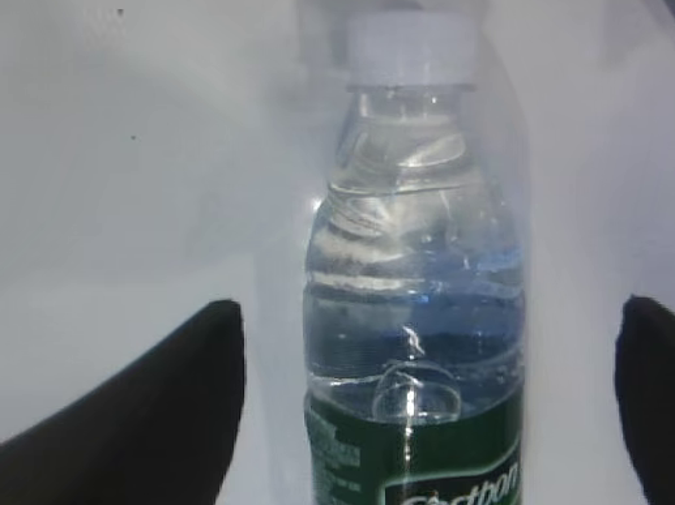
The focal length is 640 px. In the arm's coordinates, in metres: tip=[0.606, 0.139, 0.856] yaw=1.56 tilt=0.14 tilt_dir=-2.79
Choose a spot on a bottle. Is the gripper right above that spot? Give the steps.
Bottle: at (415, 300)
Going straight down, the gripper lands at: (435, 277)
Gap right in the image ≈ -0.004 m
Gap up in the image ≈ -0.005 m
Image right, in the arm's axes = (cos(yaw), sin(yaw)) = (cos(1.56), sin(1.56)) = (0.011, 1.000)
Image up, in the arm's axes = (-sin(yaw), cos(yaw)) = (-1.000, 0.011)
Move = gap right · image right + gap up · image up = -0.004 · (0.011, 1.000) + (-0.005) · (-1.000, 0.011) = (0.005, -0.004) m
Target = tip + move = (0.606, 0.139) + (0.005, -0.004) = (0.611, 0.135) m
Distance to move = √(0.005² + (-0.004)²) = 0.006 m
Lined up (within 0.02 m)? 0.006 < 0.02, so yes
